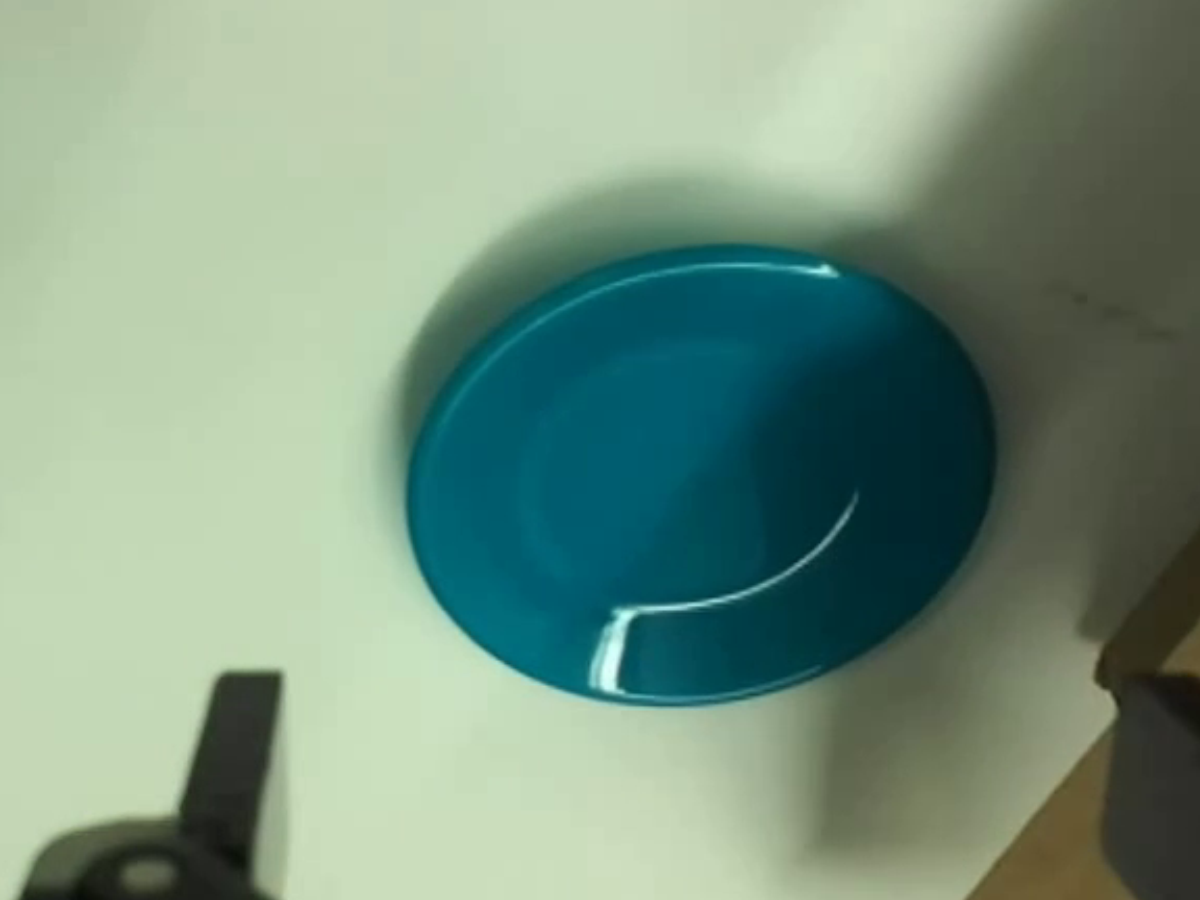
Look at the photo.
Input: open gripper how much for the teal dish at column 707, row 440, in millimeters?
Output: Around 100 mm.
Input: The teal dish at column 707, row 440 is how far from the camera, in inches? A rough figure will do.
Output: Around 10 in.
